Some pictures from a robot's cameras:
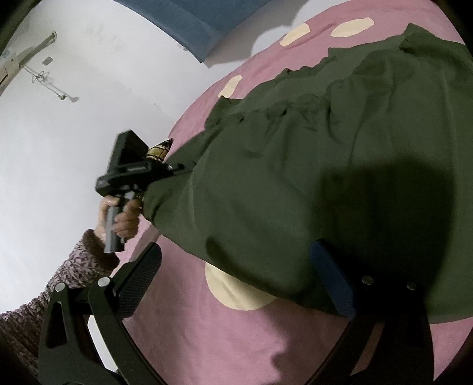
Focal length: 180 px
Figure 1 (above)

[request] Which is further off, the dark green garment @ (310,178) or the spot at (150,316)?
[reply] spot at (150,316)
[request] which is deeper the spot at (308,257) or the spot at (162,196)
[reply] spot at (162,196)
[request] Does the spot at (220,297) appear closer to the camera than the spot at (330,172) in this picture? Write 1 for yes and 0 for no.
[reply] 0
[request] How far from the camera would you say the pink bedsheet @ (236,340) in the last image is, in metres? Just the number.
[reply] 0.107
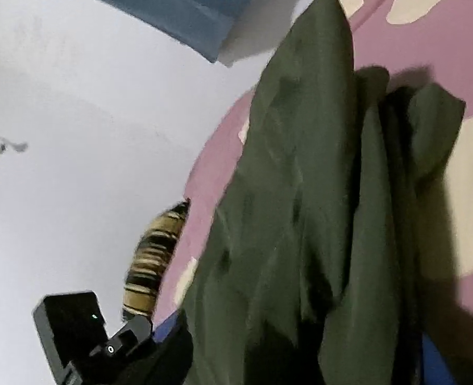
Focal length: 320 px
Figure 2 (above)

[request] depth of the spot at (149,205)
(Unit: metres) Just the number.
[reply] 1.403
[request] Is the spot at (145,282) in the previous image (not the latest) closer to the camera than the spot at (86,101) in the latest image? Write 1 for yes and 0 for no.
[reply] 1
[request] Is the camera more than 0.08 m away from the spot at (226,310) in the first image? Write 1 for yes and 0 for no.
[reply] 1
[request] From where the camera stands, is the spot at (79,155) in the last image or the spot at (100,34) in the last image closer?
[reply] spot at (100,34) in the last image
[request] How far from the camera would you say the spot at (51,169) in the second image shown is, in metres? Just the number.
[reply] 1.275
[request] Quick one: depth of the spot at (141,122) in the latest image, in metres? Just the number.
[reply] 1.450
